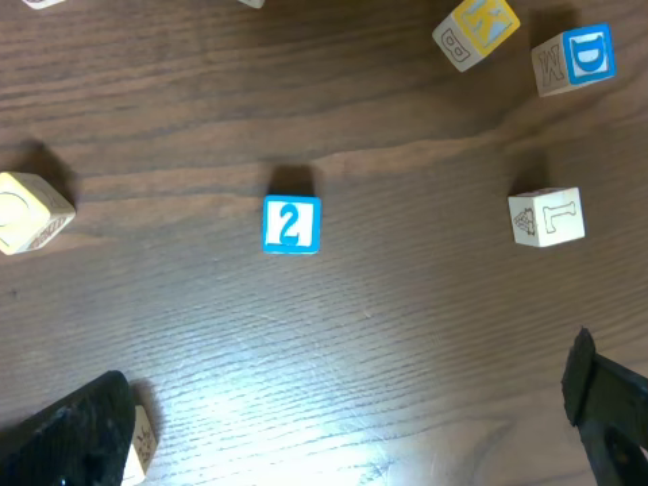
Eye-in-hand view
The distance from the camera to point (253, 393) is 0.269 meters.
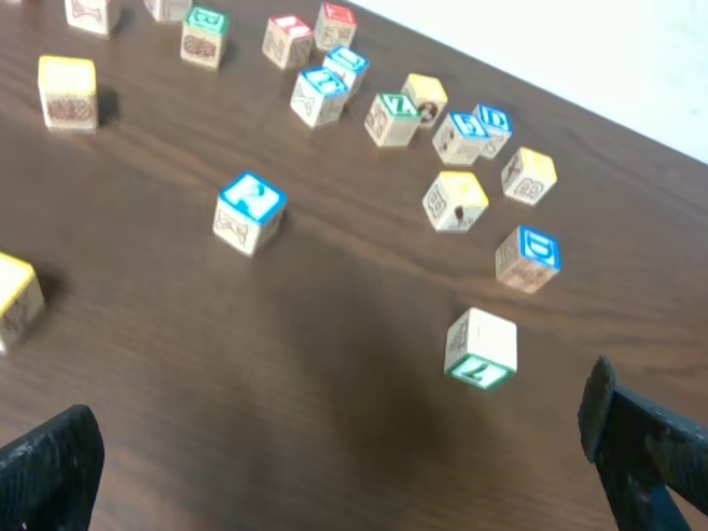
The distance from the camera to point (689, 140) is 0.571 meters.
